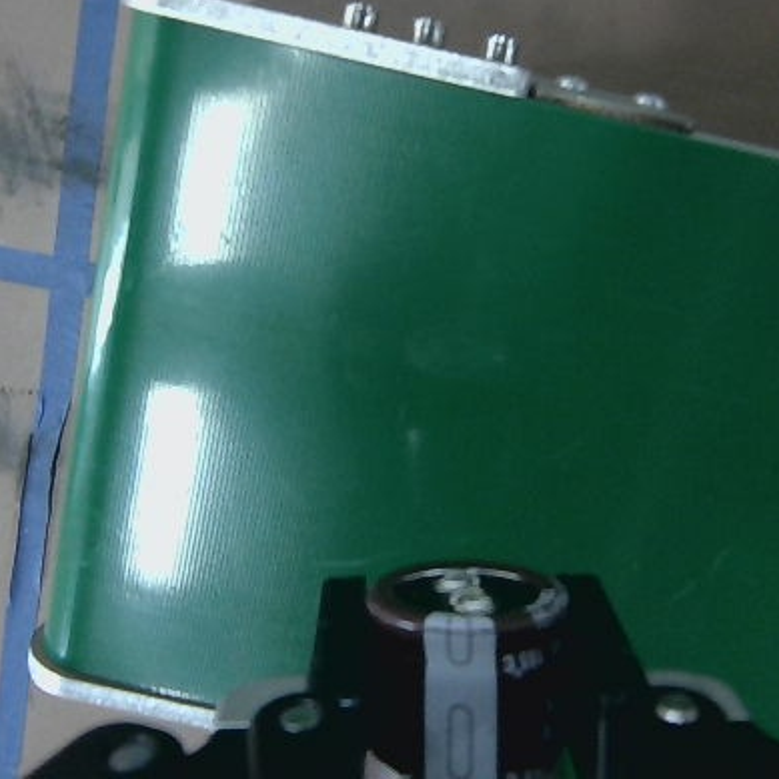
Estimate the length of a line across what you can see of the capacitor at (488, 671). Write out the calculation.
True size ≈ 2.6 cm
Edges: (369, 669), (558, 673)
Size in pixels = √((558 − 369)² + (673 − 669)²) = 189 px
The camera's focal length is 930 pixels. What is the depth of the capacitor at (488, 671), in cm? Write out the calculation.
Distance from the camera = focal length × true size / size in pixels = 930 × 2.6 / 189 = 12.8 cm
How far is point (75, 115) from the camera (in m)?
0.254
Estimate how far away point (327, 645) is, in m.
0.133
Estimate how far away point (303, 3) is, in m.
0.243
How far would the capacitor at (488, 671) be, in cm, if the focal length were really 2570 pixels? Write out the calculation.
Distance from the camera = focal length × true size / size in pixels = 2570 × 2.6 / 189 = 35.4 cm
